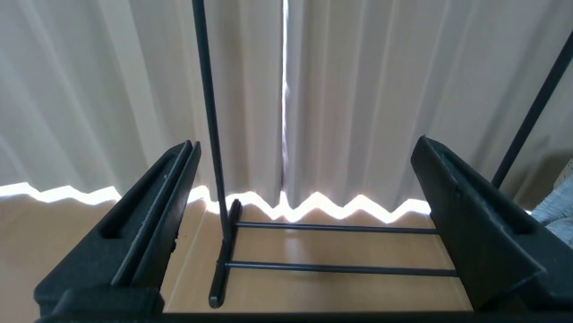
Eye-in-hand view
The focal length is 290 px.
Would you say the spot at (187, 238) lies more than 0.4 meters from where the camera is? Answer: Yes.
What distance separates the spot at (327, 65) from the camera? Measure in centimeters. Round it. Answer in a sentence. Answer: The spot at (327, 65) appears at a camera distance of 83 centimeters.
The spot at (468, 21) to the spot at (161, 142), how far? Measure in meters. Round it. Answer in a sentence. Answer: In the real scene, the spot at (468, 21) and the spot at (161, 142) are separated by 1.00 meters, point to point.
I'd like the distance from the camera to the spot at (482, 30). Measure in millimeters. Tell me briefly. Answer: The spot at (482, 30) sits 737 millimeters from the camera.
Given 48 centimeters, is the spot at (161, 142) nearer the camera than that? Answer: No.
